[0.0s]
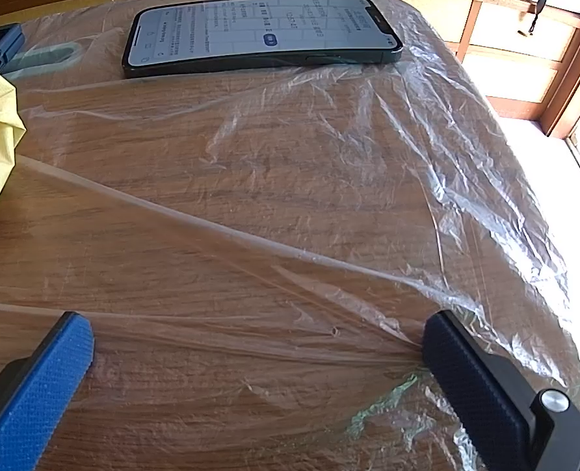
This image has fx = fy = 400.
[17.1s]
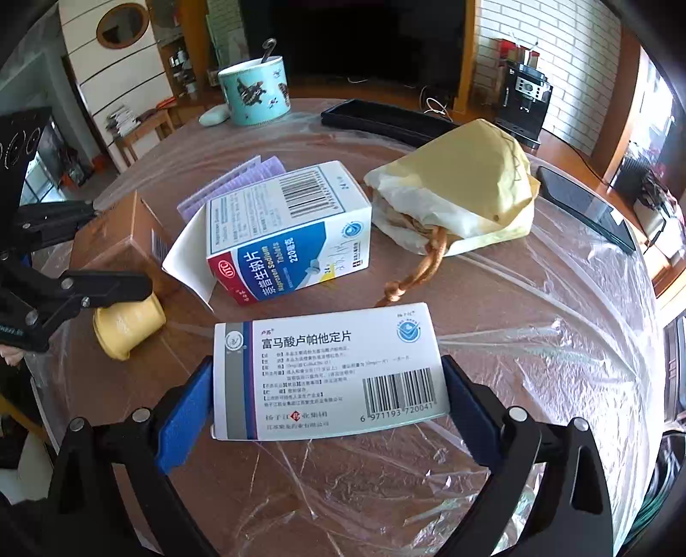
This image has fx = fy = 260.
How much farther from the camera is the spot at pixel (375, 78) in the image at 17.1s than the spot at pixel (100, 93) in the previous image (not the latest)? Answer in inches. 33.7 inches.
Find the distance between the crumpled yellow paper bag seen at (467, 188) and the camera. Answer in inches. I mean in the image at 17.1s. 4.7 inches.
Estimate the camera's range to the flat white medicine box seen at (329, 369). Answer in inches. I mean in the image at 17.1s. 3.8 inches.
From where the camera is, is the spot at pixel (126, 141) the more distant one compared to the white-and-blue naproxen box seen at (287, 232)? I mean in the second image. Yes.
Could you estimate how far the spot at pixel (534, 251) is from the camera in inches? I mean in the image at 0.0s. 5.2 inches.
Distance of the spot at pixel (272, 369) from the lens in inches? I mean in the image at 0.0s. 4.3 inches.
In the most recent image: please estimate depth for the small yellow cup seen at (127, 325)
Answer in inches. 4.3 inches.
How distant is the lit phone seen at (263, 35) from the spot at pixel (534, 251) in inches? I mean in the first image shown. 6.4 inches.
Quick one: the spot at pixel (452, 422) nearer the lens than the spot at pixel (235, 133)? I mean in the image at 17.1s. Yes.
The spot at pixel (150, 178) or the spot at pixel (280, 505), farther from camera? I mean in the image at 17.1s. The spot at pixel (150, 178).
